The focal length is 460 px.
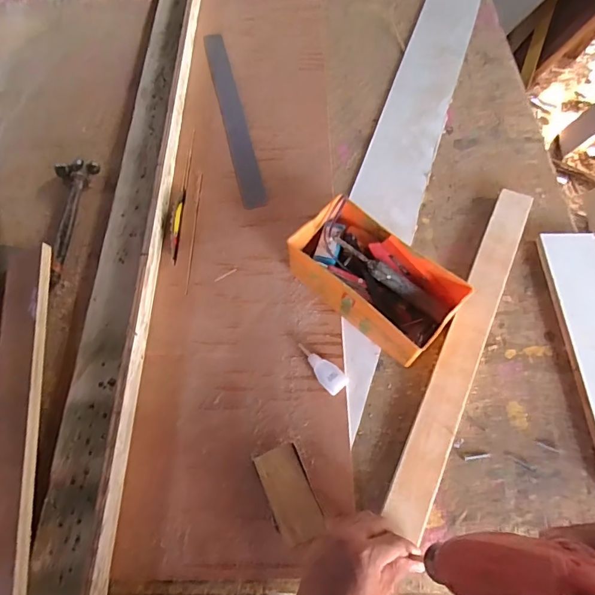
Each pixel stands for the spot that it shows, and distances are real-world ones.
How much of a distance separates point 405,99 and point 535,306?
1.548ft

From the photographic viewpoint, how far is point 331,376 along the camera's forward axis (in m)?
0.62

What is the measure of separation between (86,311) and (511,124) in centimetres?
81.8

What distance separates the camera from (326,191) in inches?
31.19

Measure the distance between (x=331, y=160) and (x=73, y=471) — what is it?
0.63 meters

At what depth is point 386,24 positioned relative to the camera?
3.260 feet

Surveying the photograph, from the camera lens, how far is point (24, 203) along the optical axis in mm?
793

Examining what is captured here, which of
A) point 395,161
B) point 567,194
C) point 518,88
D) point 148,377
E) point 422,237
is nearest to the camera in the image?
point 148,377

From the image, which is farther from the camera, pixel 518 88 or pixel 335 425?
pixel 518 88

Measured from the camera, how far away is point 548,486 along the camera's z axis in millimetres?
561

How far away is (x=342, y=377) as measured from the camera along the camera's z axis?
0.62m

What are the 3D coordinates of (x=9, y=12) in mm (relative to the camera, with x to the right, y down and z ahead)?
(-689, -683, 1092)

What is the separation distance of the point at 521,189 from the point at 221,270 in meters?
0.53

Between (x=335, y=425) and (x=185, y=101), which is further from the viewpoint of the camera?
(x=185, y=101)

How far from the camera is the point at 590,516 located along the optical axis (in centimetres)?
54.3

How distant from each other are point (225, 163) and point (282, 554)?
2.082ft

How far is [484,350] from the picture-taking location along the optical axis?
64.7 centimetres

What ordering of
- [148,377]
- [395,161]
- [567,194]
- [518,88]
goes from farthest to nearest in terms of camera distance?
[567,194] > [518,88] > [395,161] > [148,377]

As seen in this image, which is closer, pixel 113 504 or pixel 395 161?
pixel 113 504

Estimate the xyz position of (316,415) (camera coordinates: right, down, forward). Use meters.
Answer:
(0.025, 0.157, 0.607)

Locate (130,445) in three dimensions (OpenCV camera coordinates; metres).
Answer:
(-0.217, 0.193, 0.594)

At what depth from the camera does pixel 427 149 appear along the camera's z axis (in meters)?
0.83

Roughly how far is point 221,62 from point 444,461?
2.871 feet
